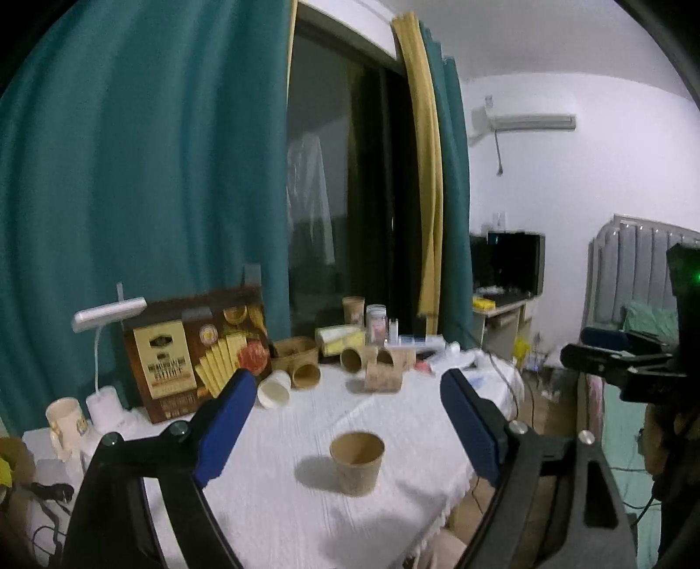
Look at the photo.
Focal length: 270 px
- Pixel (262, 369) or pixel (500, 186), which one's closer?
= pixel (262, 369)
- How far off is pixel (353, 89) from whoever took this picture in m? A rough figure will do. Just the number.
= 1.3
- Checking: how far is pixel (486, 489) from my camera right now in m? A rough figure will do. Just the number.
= 0.8
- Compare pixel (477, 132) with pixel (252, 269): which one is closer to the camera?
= pixel (252, 269)
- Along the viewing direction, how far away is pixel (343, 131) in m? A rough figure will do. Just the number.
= 1.3
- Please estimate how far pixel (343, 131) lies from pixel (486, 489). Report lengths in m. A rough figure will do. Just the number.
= 2.0
